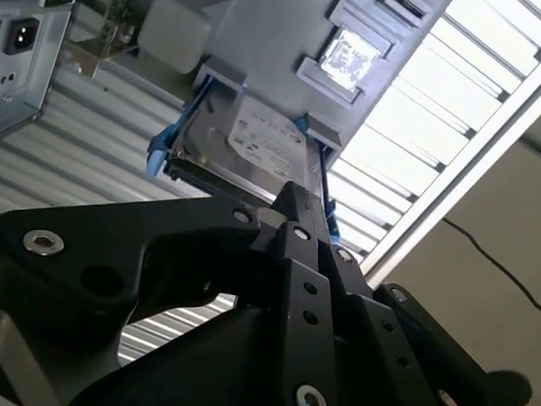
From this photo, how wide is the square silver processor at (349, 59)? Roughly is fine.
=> About 4 cm.
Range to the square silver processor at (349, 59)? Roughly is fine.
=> It's 31 cm away.
